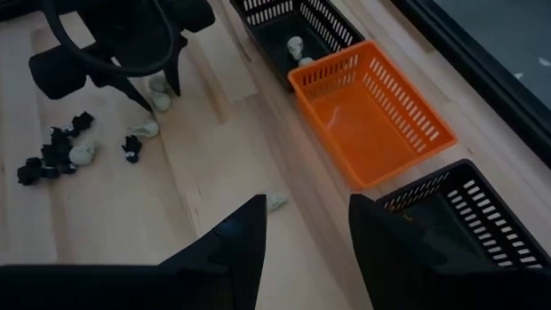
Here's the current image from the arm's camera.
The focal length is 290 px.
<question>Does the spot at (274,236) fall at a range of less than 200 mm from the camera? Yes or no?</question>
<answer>No.</answer>
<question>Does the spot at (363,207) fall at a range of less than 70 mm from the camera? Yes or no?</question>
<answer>No.</answer>
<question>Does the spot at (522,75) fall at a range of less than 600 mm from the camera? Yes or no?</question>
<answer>No.</answer>
